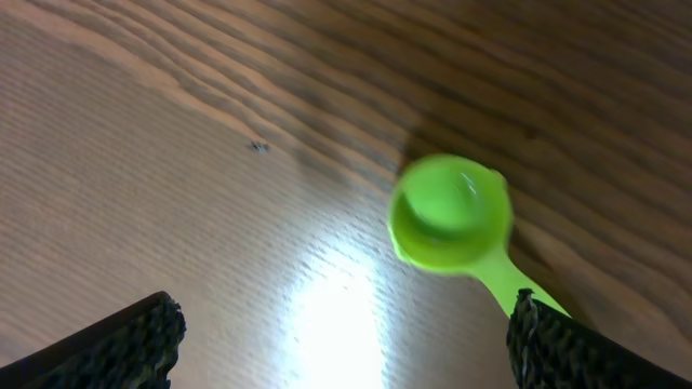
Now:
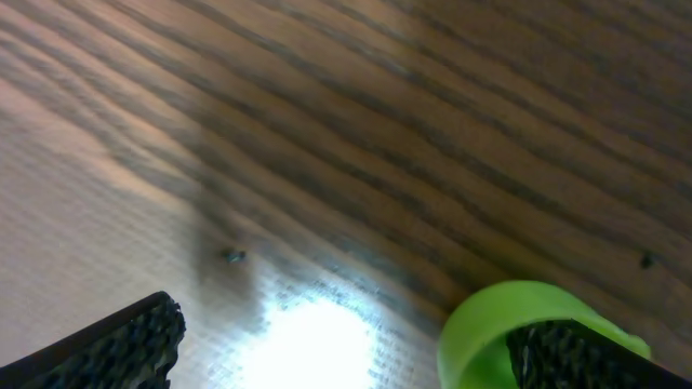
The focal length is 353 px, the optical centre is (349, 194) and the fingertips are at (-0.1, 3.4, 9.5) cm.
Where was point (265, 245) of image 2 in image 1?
[280, 139]
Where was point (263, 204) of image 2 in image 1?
[278, 111]
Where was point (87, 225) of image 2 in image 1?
[166, 134]
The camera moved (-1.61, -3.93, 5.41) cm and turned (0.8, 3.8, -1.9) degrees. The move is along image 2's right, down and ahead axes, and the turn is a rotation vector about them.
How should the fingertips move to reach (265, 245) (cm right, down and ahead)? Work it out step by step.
Match in image 1: (280, 139)
Lens distortion: small
With the camera's turn undone = (280, 139) rotated by (-0.8, -3.8, 1.9) degrees = (257, 141)
Parallax in y = 141 - 245 = -104 px
Pixels from centre = 141 - 194 = -53 px
Depth = (focal length * move down - pixels from centre * move ahead) / parallax = (353 * (-3.93) - (-53) * 5.41) / (-104) = (-1387.29 - (-286.73)) / (-104) = -1100.56 / (-104) = 10.6 cm
Right of the camera = (x - centre x) * depth / focal length = (265 - 349) * 10.6 / 353 = -2.5 cm
Down from the camera = (y - centre y) * depth / focal length = (245 - 194) * 10.6 / 353 = 1.5 cm
From the fingertips = (right, down, depth) - fingertips = (-2.5, 1.5, 10.6) - (-0.1, 3.4, 9.5) = (-2.4, -1.9, 1.1) cm
Between the fingers? no
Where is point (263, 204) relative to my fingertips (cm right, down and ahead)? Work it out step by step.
Match in image 1: (278, 111)
Lens distortion: small
With the camera's turn undone = (278, 111) rotated by (-0.8, -3.8, 1.9) degrees = (256, 112)
Parallax in y = 112 - 204 = -92 px
Pixels from centre = 112 - 194 = -82 px
Depth = (focal length * move down - pixels from centre * move ahead) / parallax = (353 * (-3.93) - (-82) * 5.41) / (-92) = (-1387.29 - (-443.62)) / (-92) = -943.67 / (-92) = 10.3 cm
Right of the camera = (x - centre x) * depth / focal length = (263 - 349) * 10.3 / 353 = -2.5 cm
Down from the camera = (y - centre y) * depth / focal length = (204 - 194) * 10.3 / 353 = 0.3 cm
From the fingertips = (right, down, depth) - fingertips = (-2.5, 0.3, 10.3) - (-0.1, 3.4, 9.5) = (-2.4, -3.1, 0.8) cm
Between the fingers? no
